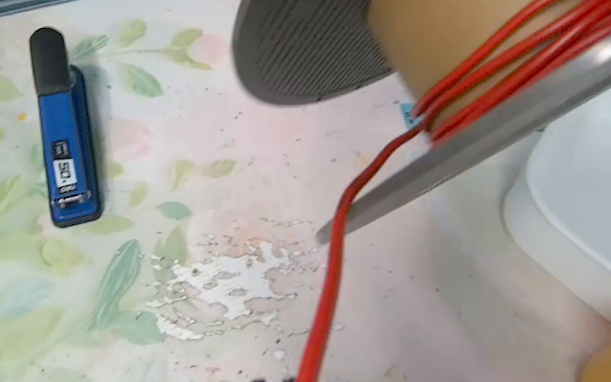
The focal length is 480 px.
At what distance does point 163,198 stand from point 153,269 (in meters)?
0.057

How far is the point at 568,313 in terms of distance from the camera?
1.377 ft

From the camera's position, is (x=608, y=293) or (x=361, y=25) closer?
(x=361, y=25)

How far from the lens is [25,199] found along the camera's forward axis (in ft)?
1.195

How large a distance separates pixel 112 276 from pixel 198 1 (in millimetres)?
304

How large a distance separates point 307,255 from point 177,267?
103 millimetres

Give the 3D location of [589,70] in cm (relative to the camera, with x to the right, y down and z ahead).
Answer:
(5.9, -2.4, 10.3)

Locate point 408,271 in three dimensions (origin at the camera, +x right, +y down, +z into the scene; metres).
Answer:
(0.082, 0.059, 0.407)

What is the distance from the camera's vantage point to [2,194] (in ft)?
1.187

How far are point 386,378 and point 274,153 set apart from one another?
0.625 ft

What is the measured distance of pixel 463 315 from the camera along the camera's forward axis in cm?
39.9

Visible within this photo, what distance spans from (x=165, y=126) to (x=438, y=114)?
31.3 centimetres

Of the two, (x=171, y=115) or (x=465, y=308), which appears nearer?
(x=465, y=308)

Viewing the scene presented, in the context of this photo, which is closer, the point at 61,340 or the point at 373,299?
the point at 61,340

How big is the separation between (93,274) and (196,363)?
96 millimetres

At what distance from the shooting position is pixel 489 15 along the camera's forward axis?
14.2cm

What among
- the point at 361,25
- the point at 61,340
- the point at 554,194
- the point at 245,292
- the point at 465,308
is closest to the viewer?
the point at 361,25

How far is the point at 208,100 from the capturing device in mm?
449

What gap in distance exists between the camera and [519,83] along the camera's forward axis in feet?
0.460

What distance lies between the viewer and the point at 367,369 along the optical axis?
36.3 cm

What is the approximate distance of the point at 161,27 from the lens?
1.580ft

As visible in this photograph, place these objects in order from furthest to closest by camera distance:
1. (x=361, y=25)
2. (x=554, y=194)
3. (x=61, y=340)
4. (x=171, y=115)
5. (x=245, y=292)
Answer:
(x=554, y=194), (x=171, y=115), (x=245, y=292), (x=61, y=340), (x=361, y=25)

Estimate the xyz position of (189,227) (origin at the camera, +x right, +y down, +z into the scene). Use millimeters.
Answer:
(-94, 27, 384)
